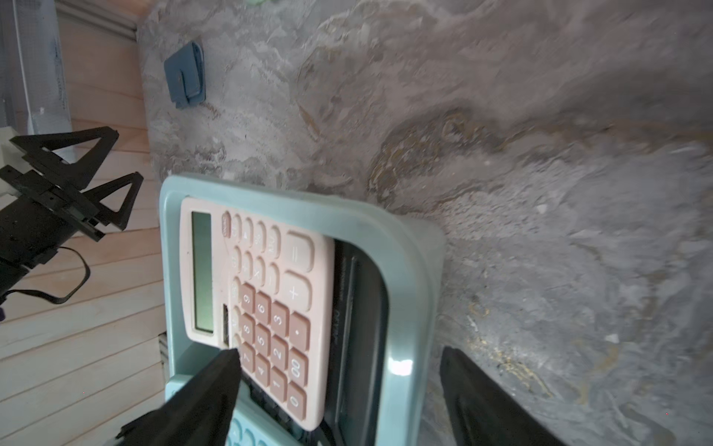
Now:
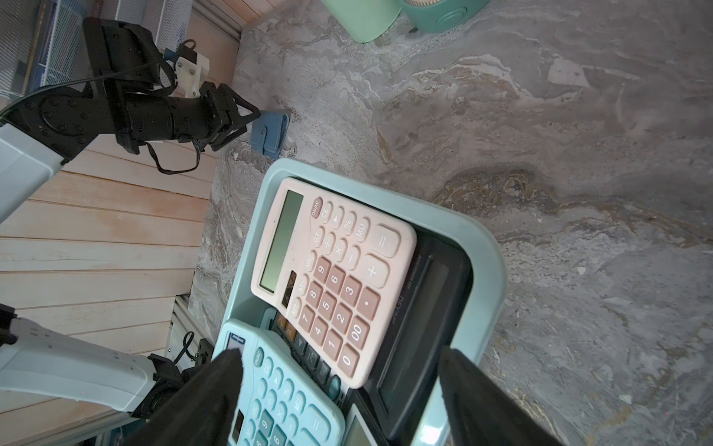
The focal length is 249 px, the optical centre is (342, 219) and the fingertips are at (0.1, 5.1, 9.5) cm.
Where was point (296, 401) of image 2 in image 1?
out of view
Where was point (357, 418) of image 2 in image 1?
out of view
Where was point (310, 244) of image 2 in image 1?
[231, 270]
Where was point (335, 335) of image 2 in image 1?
[277, 373]
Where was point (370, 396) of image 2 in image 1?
[332, 430]
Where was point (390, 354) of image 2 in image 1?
[339, 380]
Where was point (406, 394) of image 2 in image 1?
[361, 423]
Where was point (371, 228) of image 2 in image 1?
[281, 239]
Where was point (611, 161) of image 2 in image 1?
[552, 70]
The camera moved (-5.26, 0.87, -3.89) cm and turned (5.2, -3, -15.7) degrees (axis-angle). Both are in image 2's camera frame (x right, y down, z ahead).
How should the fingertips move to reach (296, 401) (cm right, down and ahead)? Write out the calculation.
In image 1: out of view, so can't triangulate
Depth by eye: about 20.5 cm
Right of the camera: about -3.8 cm
Down from the camera: about 13.9 cm
Offset = (right, down, depth) - fingertips = (-3.8, 13.9, 20.5) - (0.1, 5.1, 9.5) = (-3.9, 8.8, 11.0) cm
Would closing now pinch that exact spot? no
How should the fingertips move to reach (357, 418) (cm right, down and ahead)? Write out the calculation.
In image 1: out of view, so can't triangulate
Depth by eye: about 18.3 cm
Right of the camera: about 1.2 cm
Down from the camera: about 13.6 cm
Offset = (right, down, depth) - fingertips = (1.2, 13.6, 18.3) - (0.1, 5.1, 9.5) = (1.1, 8.5, 8.8) cm
Would closing now pinch that exact spot? no
